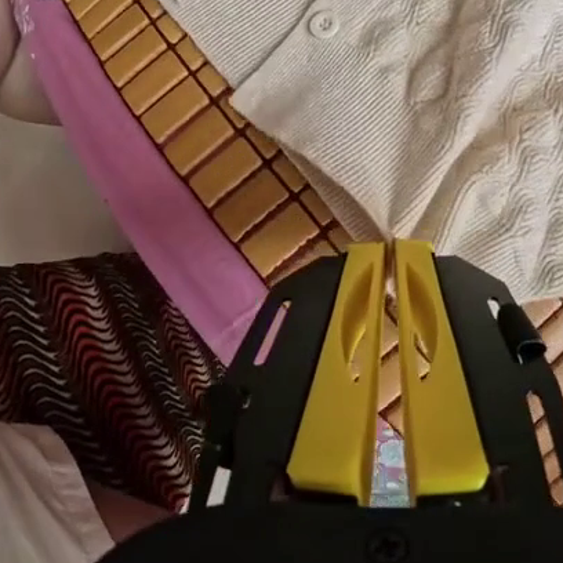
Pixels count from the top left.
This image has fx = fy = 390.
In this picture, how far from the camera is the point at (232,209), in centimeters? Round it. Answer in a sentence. The point at (232,209) has a depth from the camera of 22 cm.
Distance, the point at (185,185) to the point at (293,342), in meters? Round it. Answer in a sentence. Measured point to point, the point at (185,185) and the point at (293,342) are 0.16 m apart.
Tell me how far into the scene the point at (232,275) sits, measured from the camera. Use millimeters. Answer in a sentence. The estimated depth of the point at (232,275) from the camera is 220 mm.
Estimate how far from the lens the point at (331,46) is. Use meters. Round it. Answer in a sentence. The z-distance from the camera to the point at (331,46) is 0.19 m.
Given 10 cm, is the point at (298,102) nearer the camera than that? no
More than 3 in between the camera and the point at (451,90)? yes
